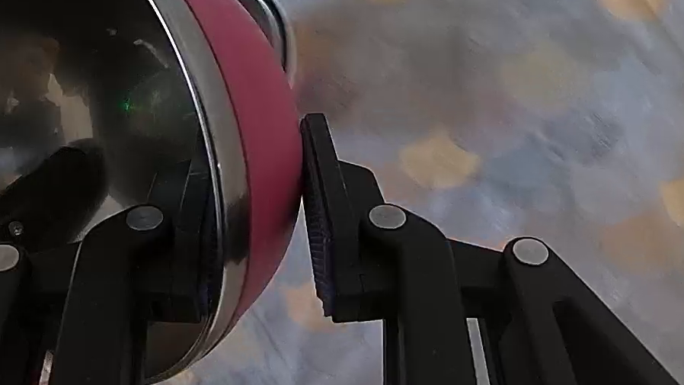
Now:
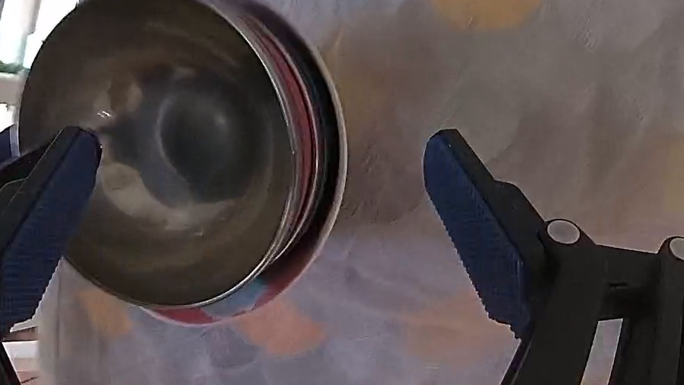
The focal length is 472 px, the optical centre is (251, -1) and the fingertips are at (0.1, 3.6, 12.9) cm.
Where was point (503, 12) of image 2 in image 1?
out of view
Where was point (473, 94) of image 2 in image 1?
[380, 40]
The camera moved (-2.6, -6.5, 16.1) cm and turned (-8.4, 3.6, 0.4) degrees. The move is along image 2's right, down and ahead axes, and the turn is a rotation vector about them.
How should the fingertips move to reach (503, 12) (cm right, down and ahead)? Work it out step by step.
In image 1: out of view, so can't triangulate
Depth by eye ≈ 20.1 cm
Right of the camera ≈ 11.9 cm
Down from the camera ≈ 0.6 cm
From the fingertips = (right, down, depth) − fingertips = (11.9, 0.6, 20.1) − (0.1, 3.6, 12.9) = (11.8, -3.0, 7.2) cm
Between the fingers? no
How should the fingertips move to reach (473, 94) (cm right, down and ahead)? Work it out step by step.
In image 1: (380, 40)
Lens distortion: too large to triangulate
Depth by eye ≈ 20.6 cm
Right of the camera ≈ 10.7 cm
Down from the camera ≈ 4.5 cm
From the fingertips = (right, down, depth) − fingertips = (10.7, 4.5, 20.6) − (0.1, 3.6, 12.9) = (10.6, 0.9, 7.7) cm
Between the fingers? no
